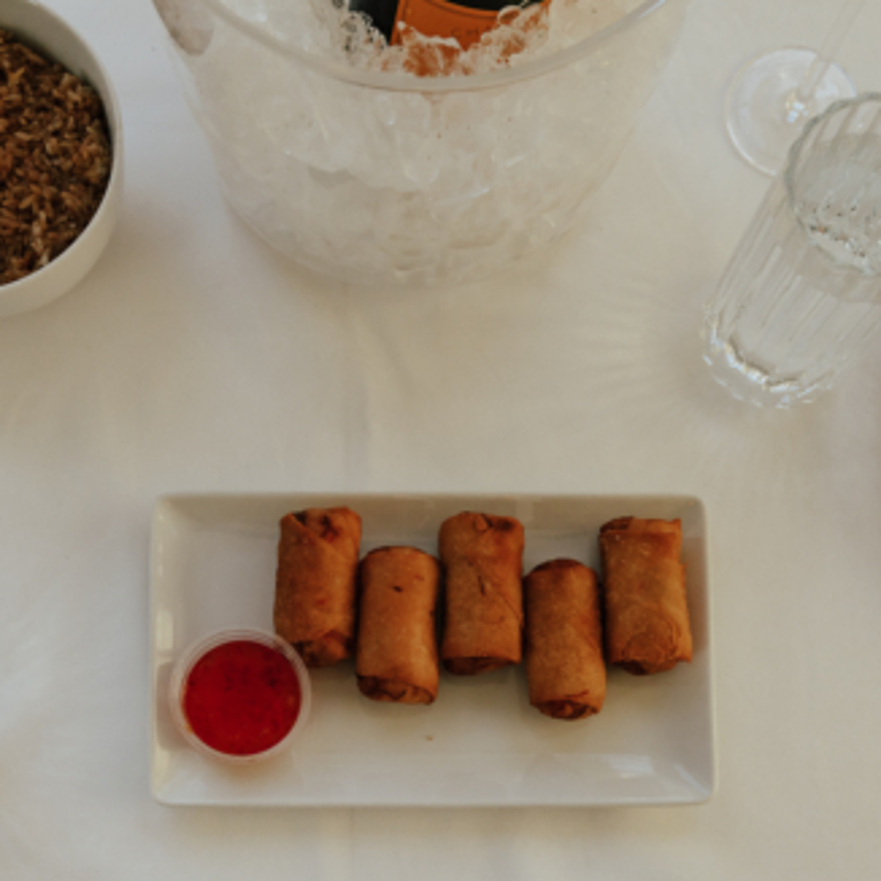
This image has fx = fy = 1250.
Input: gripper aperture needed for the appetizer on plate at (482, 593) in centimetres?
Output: In reality, the appetizer on plate at (482, 593) is 3.8cm wide.
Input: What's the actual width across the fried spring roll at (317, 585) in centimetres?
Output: The physical width of the fried spring roll at (317, 585) comes out to 3.8cm.
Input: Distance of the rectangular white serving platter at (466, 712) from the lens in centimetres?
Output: The rectangular white serving platter at (466, 712) sits 65.4cm from the camera.
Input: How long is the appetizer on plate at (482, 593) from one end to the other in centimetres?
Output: Based on the photo, the length of the appetizer on plate at (482, 593) is estimated at 8.1cm.
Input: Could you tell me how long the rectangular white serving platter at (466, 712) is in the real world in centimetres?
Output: The object referred to as the rectangular white serving platter at (466, 712) is roughly 29.5cm long.
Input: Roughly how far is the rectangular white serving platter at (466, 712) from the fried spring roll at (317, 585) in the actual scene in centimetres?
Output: The distance separating the rectangular white serving platter at (466, 712) and the fried spring roll at (317, 585) is roughly 10.6cm.
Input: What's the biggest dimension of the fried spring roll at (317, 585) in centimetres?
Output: The physical length of the fried spring roll at (317, 585) comes to roughly 7.8cm.
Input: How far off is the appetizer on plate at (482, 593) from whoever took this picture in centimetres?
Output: Measured from the camera, the appetizer on plate at (482, 593) is 63.1cm away.
